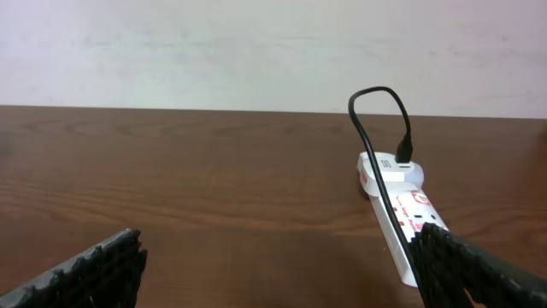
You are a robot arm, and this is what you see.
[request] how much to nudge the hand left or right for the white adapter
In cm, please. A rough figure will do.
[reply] right by 16
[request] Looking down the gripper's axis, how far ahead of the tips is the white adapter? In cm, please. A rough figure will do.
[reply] 18
